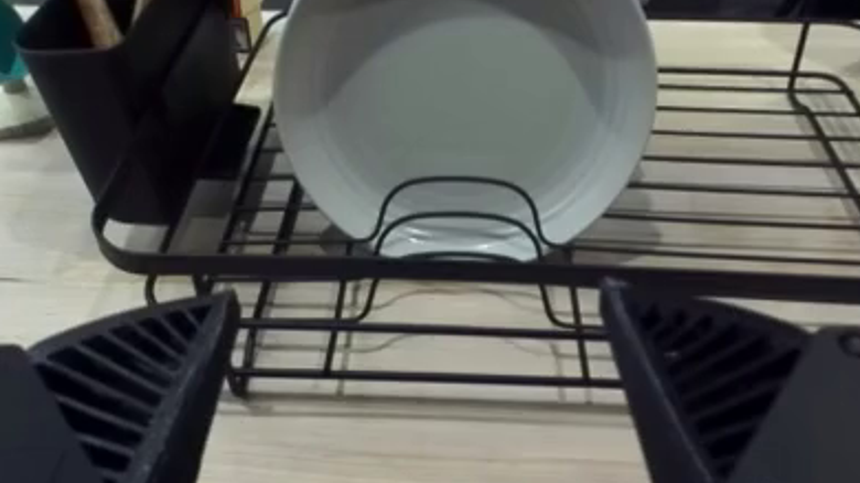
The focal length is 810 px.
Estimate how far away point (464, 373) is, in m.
0.363
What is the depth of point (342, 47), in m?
0.377
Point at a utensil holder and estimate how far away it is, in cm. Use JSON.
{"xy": [146, 71], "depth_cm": 35.9}
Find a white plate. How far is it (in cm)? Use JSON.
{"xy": [466, 87], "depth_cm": 38.4}
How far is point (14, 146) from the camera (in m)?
0.504
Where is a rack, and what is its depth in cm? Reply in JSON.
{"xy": [541, 274], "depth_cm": 27.8}
